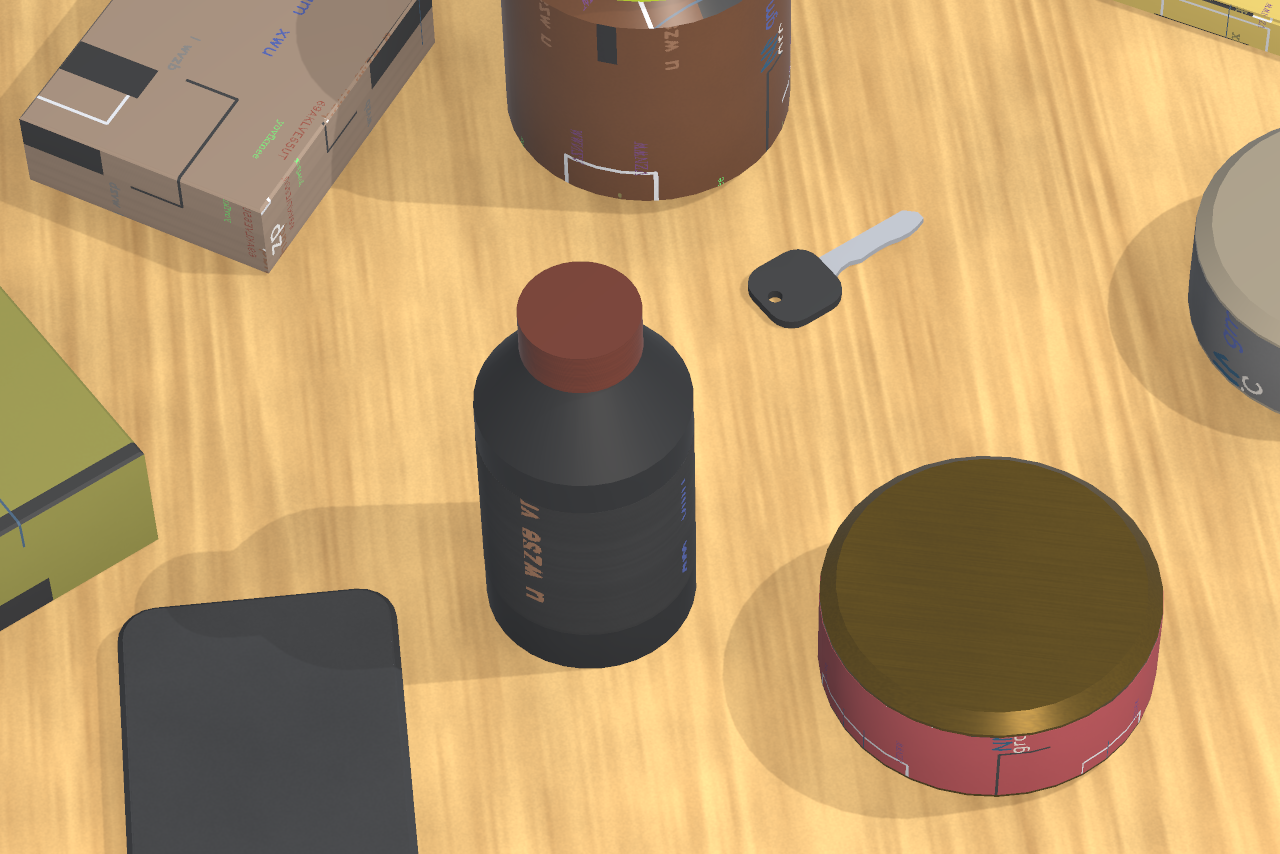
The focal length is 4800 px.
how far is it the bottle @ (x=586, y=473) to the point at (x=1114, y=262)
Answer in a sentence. The segment joining the bottle @ (x=586, y=473) and the point at (x=1114, y=262) has a length of 0.21 m.
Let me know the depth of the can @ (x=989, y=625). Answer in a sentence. The camera is separated from the can @ (x=989, y=625) by 1.17 m.
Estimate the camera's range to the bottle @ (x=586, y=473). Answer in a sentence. The distance from the camera to the bottle @ (x=586, y=473) is 1.15 m.
